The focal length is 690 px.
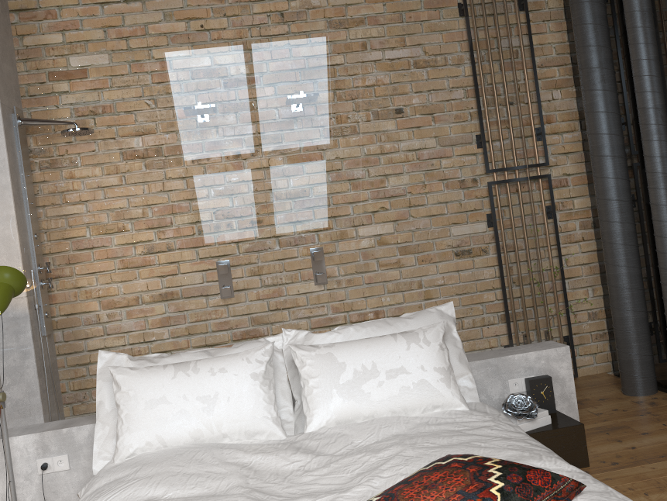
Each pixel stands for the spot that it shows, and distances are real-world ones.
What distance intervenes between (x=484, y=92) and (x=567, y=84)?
4.87ft

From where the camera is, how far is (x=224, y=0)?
11.4 feet

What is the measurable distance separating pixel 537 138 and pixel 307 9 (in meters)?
1.99

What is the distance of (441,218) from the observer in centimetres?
363

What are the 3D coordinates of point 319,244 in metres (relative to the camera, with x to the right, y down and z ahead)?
(-0.07, -0.03, 3.54)

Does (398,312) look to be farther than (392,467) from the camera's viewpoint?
Yes

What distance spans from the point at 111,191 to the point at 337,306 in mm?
1272

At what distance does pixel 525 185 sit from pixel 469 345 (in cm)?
90

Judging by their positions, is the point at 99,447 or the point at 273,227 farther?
the point at 273,227

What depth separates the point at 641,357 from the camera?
164 inches

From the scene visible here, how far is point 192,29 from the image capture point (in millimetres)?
3456

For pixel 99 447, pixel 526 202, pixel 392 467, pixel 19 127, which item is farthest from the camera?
pixel 526 202

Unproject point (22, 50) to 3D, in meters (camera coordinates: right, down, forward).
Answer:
(-1.53, -0.98, 3.35)

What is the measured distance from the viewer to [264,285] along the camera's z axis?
3.50m

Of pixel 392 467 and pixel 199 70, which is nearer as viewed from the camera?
pixel 392 467

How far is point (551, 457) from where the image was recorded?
227 centimetres

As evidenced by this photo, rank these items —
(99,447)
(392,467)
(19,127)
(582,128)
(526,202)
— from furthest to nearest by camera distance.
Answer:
(582,128) > (526,202) > (19,127) > (99,447) > (392,467)

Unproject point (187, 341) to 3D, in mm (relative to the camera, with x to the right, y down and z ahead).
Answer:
(-735, 457, 3452)

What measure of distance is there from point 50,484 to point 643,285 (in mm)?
3459

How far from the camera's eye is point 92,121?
11.1 feet

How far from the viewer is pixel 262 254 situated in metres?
3.50

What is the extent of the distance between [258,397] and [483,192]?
5.35 feet

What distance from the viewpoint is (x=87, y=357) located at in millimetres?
3389
